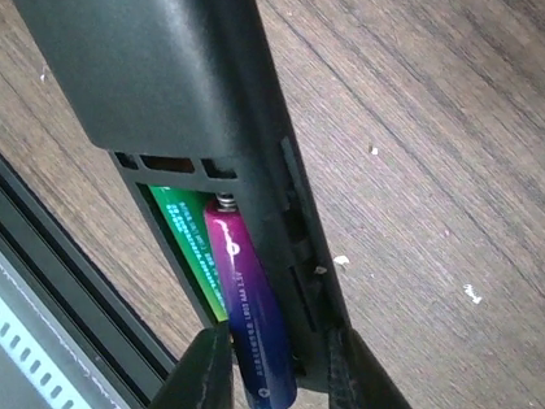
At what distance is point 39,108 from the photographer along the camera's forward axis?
0.27m

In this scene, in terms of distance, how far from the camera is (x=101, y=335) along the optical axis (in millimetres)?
306

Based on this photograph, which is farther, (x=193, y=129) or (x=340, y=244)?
(x=340, y=244)

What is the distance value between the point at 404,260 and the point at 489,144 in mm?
56

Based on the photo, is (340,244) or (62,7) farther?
(340,244)

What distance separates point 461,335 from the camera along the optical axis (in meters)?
0.20

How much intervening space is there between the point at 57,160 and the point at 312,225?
0.23 meters

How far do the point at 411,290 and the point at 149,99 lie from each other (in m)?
0.16

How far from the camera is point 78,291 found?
302mm

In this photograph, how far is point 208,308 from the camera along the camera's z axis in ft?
0.35

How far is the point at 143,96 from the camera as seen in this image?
0.07 m

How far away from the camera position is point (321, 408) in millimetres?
247

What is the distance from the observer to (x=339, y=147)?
195mm

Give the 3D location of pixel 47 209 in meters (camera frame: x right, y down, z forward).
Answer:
(-0.128, 0.003, 0.293)

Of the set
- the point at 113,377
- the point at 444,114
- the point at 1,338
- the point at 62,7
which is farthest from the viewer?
the point at 1,338

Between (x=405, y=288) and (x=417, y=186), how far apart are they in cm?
4.4

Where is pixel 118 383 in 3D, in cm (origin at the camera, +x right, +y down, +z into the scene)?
(-9.2, 10.7, 31.2)

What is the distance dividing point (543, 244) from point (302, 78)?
0.344ft

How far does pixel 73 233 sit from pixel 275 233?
0.788ft

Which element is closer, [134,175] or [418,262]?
[134,175]

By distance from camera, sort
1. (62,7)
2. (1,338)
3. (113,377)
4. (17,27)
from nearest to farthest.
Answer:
(62,7)
(17,27)
(113,377)
(1,338)

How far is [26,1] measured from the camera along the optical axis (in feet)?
0.22

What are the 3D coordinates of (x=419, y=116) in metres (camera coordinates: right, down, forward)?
(0.052, -0.031, 0.176)
